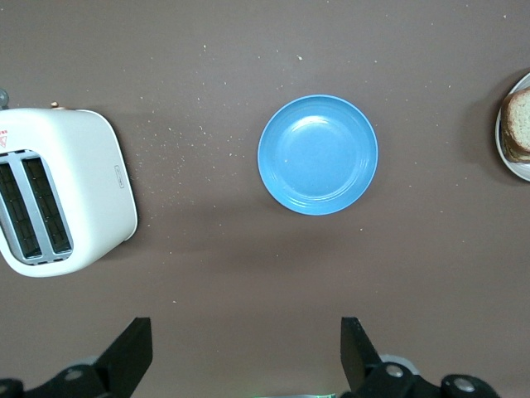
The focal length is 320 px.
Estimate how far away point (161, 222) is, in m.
0.583
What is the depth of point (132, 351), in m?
0.128
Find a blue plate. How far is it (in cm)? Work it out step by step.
Location: (319, 154)
Edge pixels: (257, 155), (378, 155)
Size in pixels = 378 - 257 = 121 px
Real size ~ 19.7 cm
Depth = focal length * real size / size in pixels = 320 * 19.7 / 121 = 52.1 cm
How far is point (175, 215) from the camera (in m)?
0.580
